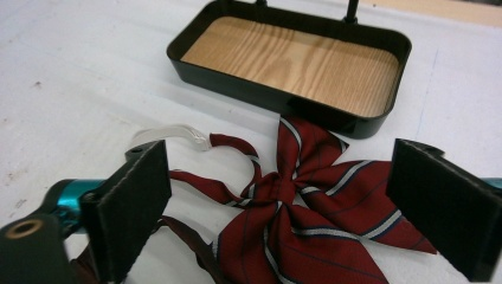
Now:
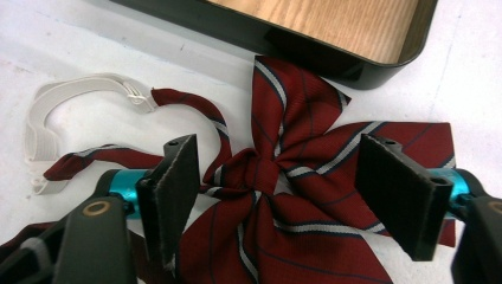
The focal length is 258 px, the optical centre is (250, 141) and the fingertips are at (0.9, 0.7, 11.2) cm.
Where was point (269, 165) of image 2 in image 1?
[288, 184]
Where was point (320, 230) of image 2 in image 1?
[326, 233]
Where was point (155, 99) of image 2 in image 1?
[211, 141]
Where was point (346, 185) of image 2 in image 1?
[345, 202]
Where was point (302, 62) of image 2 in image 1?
[313, 119]
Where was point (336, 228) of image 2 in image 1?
[339, 233]
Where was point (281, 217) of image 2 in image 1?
[296, 222]
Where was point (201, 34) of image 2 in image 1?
[244, 103]
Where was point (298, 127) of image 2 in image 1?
[310, 161]
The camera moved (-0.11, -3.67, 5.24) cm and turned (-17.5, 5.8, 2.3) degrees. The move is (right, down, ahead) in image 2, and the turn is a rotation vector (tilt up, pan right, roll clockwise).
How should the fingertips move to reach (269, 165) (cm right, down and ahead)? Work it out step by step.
In image 1: (288, 184)
Lens distortion: small
With the camera's turn undone = (288, 184) rotated by (17.5, -5.8, -2.3) degrees = (261, 103)
Parallax in y = 103 - 165 = -62 px
Pixels from centre = 103 - 141 = -38 px
Depth = (focal length × move down - pixels from centre × move ahead) / parallax = (258 × (-3.67) - (-38) × 5.24) / (-62) = (-946.86 - (-199.12)) / (-62) = -747.74 / (-62) = 12.1 cm
Right of the camera = (x - centre x) × depth / focal length = (269 - 250) × 12.1 / 258 = 0.9 cm
Down from the camera = (y - centre y) × depth / focal length = (165 - 141) × 12.1 / 258 = 1.1 cm
Offset = (right, down, depth) - fingertips = (0.9, 1.1, 12.1) - (0.9, 0.7, 11.2) = (0.0, 0.4, 0.9) cm
Between the fingers? maybe
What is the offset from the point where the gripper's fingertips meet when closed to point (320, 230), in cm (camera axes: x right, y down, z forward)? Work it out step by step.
In image 1: (326, 233)
Lens distortion: small
With the camera's turn undone = (326, 233) rotated by (17.5, -5.8, -2.3) degrees = (297, 147)
Parallax in y = 147 - 230 = -83 px
Pixels from centre = 147 - 141 = 6 px
Depth = (focal length × move down - pixels from centre × move ahead) / parallax = (258 × (-3.67) - 6 × 5.24) / (-83) = (-946.86 - 31.44) / (-83) = -978.3 / (-83) = 11.8 cm
Right of the camera = (x - centre x) × depth / focal length = (320 - 250) × 11.8 / 258 = 3.2 cm
Down from the camera = (y - centre y) × depth / focal length = (230 - 141) × 11.8 / 258 = 4.1 cm
Offset = (right, down, depth) - fingertips = (3.2, 4.1, 11.8) - (0.9, 0.7, 11.2) = (2.3, 3.4, 0.6) cm
Between the fingers? no
